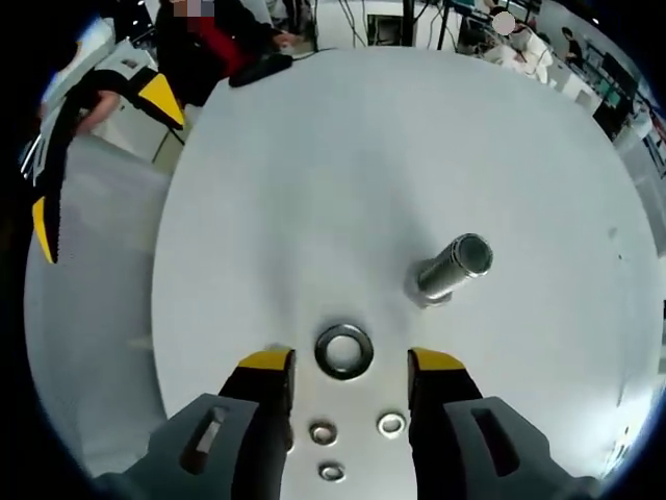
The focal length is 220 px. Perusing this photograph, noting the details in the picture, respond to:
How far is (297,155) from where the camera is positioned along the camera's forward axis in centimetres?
17.8

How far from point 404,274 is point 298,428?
0.408 ft

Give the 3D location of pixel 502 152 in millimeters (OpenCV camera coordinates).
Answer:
(168, -107, 167)

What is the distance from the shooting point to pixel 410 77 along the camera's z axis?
21.8cm

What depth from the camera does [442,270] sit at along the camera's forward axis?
0.085 metres

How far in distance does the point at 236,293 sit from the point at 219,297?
16 millimetres

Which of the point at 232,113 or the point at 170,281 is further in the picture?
the point at 232,113

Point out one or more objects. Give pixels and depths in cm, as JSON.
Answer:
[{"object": "bolt", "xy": [454, 267], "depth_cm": 7.6}]

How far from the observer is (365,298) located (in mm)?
135

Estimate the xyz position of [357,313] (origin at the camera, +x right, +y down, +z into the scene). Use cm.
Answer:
(1.0, 3.5, 13.2)

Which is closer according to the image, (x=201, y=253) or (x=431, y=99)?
(x=201, y=253)

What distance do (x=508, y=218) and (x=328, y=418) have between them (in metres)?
0.200

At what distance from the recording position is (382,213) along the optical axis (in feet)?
0.501

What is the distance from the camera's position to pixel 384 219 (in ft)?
0.495

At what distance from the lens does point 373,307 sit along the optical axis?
0.132m

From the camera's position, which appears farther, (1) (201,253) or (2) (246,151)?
(2) (246,151)

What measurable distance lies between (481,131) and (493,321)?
19.4 cm

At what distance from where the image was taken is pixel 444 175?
160 millimetres
